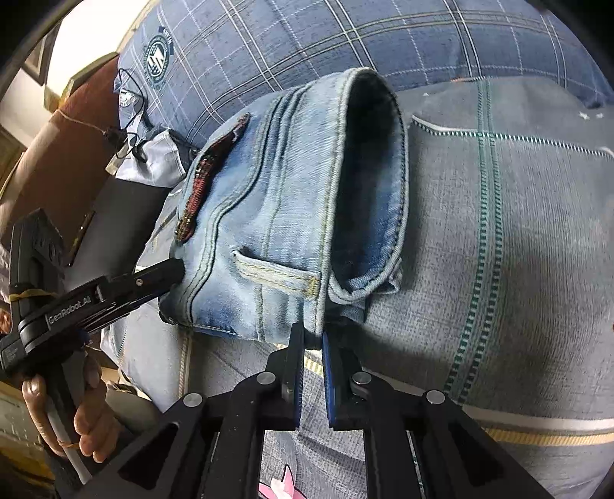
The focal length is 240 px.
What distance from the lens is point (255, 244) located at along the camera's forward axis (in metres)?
0.12

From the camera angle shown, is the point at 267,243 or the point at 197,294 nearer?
the point at 267,243

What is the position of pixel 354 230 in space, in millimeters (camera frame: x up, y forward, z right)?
(22, 129, 25)

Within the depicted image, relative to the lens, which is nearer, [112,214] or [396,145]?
[396,145]

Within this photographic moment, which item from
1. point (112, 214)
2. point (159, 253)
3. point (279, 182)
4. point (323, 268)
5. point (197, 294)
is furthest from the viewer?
point (112, 214)

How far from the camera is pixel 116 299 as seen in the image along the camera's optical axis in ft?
0.35

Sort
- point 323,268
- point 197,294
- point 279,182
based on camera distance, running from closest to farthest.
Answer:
point 323,268 < point 279,182 < point 197,294

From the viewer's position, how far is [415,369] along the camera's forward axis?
10.8 cm

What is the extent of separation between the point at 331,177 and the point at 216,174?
107 millimetres

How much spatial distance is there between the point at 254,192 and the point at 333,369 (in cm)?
10.8

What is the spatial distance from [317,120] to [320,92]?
0.03m

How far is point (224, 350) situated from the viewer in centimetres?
18.4

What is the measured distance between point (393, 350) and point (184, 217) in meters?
0.17

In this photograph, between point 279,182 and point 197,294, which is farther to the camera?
point 197,294

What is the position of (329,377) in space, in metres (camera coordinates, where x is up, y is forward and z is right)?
(-0.038, 0.079, 0.008)

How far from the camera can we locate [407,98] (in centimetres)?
19.4

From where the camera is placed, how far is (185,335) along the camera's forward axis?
0.22 meters

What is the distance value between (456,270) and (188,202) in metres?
0.19

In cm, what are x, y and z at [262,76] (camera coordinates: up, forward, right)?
(32.7, 29.4, -7.7)

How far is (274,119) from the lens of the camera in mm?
137

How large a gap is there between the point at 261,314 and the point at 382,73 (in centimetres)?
35.4

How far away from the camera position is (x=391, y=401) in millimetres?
62

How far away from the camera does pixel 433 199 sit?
0.14 meters
